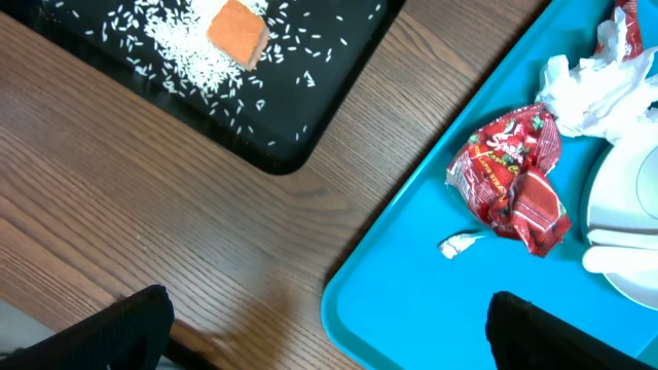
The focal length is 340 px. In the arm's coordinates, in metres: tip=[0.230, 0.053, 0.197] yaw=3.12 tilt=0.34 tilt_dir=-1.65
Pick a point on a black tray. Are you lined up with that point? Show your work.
Black tray: at (291, 122)
Where the gripper would land: (324, 196)
Error right in the image ~ -0.029 m
Error up in the image ~ 0.063 m
Image right, in the arm's axes = (cos(yaw), sin(yaw)) = (cos(3.12), sin(3.12)) = (-1.000, 0.022)
Image up, in the arm's axes = (-sin(yaw), cos(yaw)) = (-0.022, -1.000)
Move = error right * image right + error up * image up = -0.029 * (-1.000, 0.022) + 0.063 * (-0.022, -1.000) = (0.028, -0.064) m
Target = tip + move = (0.230, 0.053) + (0.028, -0.064) = (0.258, -0.011) m
Distance to move = sqrt(0.028**2 + (-0.064)**2) = 0.070 m
Lined up (within 0.02 m)? 0.070 >= 0.02, so no
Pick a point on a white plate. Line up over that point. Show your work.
White plate: at (615, 211)
Where the gripper would land: (324, 196)
Error right in the image ~ 0.257 m
Error up in the image ~ -0.010 m
Image right, in the arm's axes = (cos(yaw), sin(yaw)) = (cos(3.12), sin(3.12)) = (-1.000, 0.022)
Image up, in the arm's axes = (-sin(yaw), cos(yaw)) = (-0.022, -1.000)
Move = error right * image right + error up * image up = 0.257 * (-1.000, 0.022) + (-0.010) * (-0.022, -1.000) = (-0.257, 0.016) m
Target = tip + move = (0.230, 0.053) + (-0.257, 0.016) = (-0.027, 0.069) m
Distance to move = sqrt((-0.257)**2 + 0.016**2) = 0.257 m
Lined up already (within 0.02 m)? 0.257 >= 0.02, so no
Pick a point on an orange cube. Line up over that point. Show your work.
Orange cube: at (239, 32)
Where the gripper would land: (324, 196)
Error right in the image ~ -0.067 m
Error up in the image ~ 0.131 m
Image right, in the arm's axes = (cos(yaw), sin(yaw)) = (cos(3.12), sin(3.12)) = (-1.000, 0.022)
Image up, in the arm's axes = (-sin(yaw), cos(yaw)) = (-0.022, -1.000)
Move = error right * image right + error up * image up = -0.067 * (-1.000, 0.022) + 0.131 * (-0.022, -1.000) = (0.064, -0.132) m
Target = tip + move = (0.230, 0.053) + (0.064, -0.132) = (0.294, -0.079) m
Distance to move = sqrt(0.064**2 + (-0.132)**2) = 0.147 m
Lined up already (within 0.02 m)? 0.147 >= 0.02, so no
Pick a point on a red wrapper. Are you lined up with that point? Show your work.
Red wrapper: at (504, 162)
Where the gripper would land: (324, 196)
Error right in the image ~ 0.148 m
Error up in the image ~ 0.032 m
Image right, in the arm's axes = (cos(yaw), sin(yaw)) = (cos(3.12), sin(3.12)) = (-1.000, 0.022)
Image up, in the arm's axes = (-sin(yaw), cos(yaw)) = (-0.022, -1.000)
Move = error right * image right + error up * image up = 0.148 * (-1.000, 0.022) + 0.032 * (-0.022, -1.000) = (-0.149, -0.029) m
Target = tip + move = (0.230, 0.053) + (-0.149, -0.029) = (0.081, 0.024) m
Distance to move = sqrt((-0.149)**2 + (-0.029)**2) = 0.152 m
Lined up (within 0.02 m)? 0.152 >= 0.02, so no
